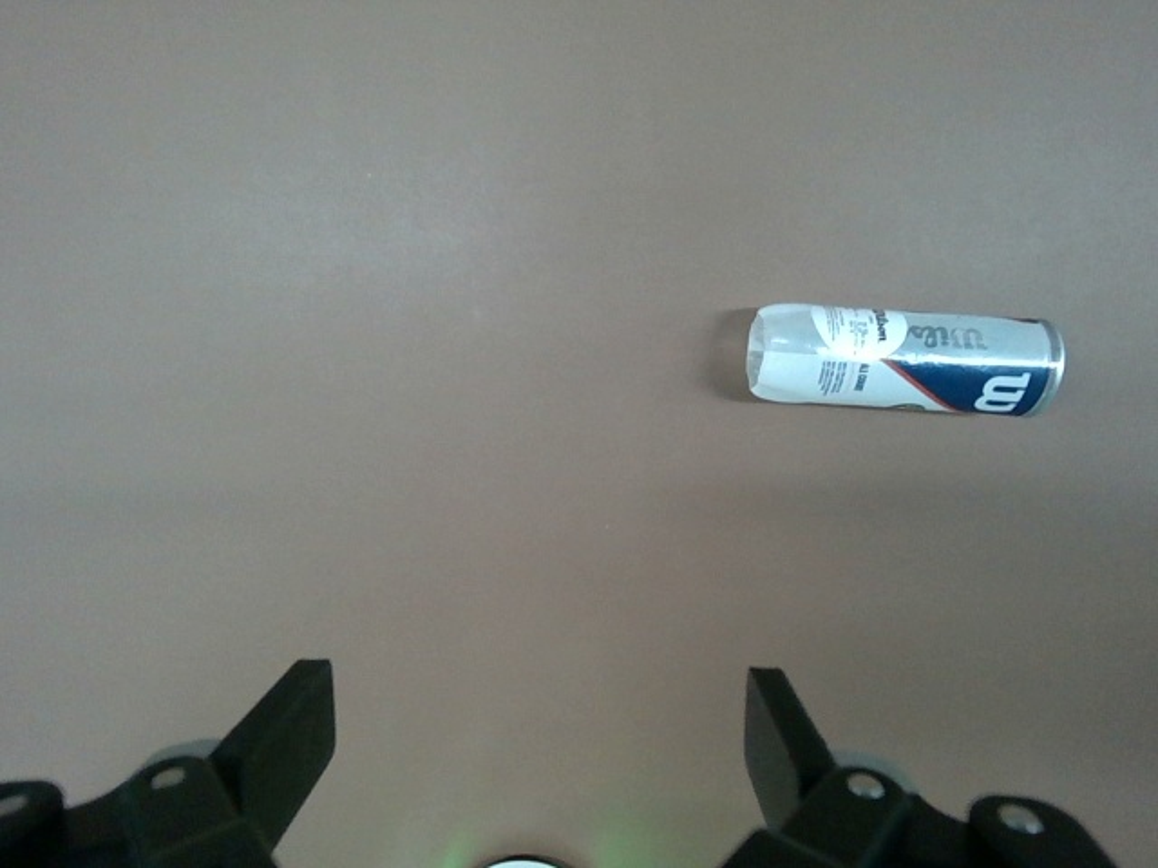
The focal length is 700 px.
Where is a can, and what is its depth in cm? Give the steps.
Location: (815, 353)
Edges: (750, 350), (1062, 370)
Size in pixels = √((1062 - 750)² + (370 - 350)²) = 313 px
Actual size ≈ 22.4 cm
Distance = focal length · actual size / size in pixels = 700 · 22.4 / 313 = 50.1 cm
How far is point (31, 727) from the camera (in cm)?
67.4
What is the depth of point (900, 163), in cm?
54.5
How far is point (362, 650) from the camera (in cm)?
64.5
